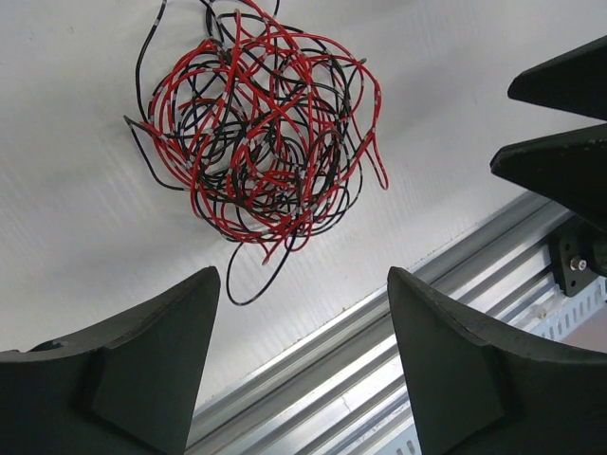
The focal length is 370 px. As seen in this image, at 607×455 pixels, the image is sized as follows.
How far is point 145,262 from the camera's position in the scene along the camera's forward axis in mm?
207

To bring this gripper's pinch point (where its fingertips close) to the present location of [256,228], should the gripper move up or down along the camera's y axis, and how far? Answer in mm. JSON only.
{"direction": "up", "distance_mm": 21}

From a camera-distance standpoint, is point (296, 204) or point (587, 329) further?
point (587, 329)

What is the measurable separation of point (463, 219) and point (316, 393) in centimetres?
17.2

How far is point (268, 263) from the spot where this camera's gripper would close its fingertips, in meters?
0.085

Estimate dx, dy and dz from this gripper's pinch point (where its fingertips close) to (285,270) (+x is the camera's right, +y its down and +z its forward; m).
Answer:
(-0.006, 0.006, 0.088)

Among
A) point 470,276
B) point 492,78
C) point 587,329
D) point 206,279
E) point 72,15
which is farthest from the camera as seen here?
point 587,329

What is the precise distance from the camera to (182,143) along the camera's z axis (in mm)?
191

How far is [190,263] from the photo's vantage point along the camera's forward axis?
21.6cm

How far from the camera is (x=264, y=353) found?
246mm

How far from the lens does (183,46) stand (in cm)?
18.8

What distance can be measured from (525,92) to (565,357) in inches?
5.97

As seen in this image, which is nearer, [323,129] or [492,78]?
[323,129]

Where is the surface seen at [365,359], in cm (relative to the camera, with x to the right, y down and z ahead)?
(5.2, 9.5, 27.9)

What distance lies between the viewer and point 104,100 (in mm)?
182

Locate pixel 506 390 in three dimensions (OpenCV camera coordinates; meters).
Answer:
(0.035, 0.026, 0.060)

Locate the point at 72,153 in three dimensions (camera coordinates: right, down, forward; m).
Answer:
(-0.111, -0.041, 0.182)

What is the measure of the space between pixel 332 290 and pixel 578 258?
0.789 feet

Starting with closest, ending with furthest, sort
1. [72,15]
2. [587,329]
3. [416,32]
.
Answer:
[72,15], [416,32], [587,329]

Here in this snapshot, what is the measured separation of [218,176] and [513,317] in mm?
283

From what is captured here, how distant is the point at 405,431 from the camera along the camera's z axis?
30.9cm

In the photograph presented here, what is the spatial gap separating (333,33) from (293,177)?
8.8cm

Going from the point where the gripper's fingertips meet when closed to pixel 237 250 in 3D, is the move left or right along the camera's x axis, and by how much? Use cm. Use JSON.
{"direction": "left", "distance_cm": 3.5}

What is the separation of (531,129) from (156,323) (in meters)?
0.313

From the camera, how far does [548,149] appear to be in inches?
5.18

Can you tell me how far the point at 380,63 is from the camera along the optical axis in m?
0.227

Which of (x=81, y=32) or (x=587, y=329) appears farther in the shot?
(x=587, y=329)
